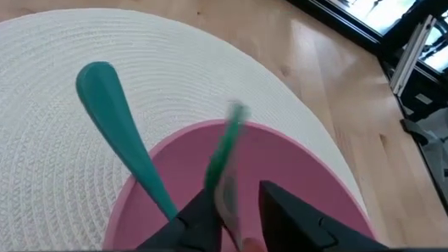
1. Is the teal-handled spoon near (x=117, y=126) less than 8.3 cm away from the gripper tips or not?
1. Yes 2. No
1. Yes
